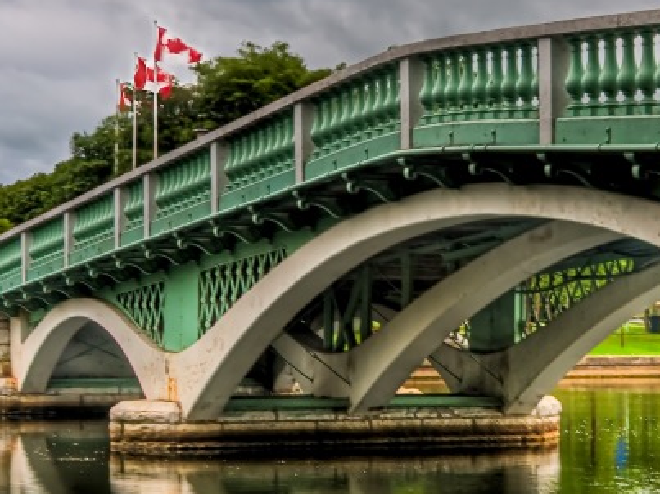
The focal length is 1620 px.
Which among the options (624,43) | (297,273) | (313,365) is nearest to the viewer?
(624,43)

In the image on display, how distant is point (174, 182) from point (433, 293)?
6.05 m

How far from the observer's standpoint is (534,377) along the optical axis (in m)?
30.2

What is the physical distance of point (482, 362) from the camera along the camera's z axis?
31310mm

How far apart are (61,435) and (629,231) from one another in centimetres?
2232

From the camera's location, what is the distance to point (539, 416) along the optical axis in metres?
30.8

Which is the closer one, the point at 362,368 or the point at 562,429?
the point at 362,368

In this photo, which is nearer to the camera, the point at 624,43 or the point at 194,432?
the point at 624,43

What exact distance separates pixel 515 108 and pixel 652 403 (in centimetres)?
2946

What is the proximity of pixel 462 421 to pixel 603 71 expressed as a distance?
46.1 feet

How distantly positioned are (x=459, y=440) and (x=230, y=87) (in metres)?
21.0

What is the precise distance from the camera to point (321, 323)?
101ft

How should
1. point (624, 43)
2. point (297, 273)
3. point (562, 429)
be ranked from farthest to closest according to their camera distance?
point (562, 429), point (297, 273), point (624, 43)

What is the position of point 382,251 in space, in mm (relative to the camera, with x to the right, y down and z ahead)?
(811, 65, 25026)

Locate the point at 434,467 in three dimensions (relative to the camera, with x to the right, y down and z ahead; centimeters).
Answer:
(183, 386, 2818)

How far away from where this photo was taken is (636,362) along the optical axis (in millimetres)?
62599

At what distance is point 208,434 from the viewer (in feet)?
99.2

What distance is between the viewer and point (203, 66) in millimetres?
52501

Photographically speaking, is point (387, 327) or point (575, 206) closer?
point (575, 206)

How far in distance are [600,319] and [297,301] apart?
5460mm

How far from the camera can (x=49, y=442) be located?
116 ft

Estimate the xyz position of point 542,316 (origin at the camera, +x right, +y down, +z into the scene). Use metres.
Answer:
(3.94, 1.28, 29.79)

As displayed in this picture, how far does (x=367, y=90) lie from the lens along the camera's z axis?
22.7 metres
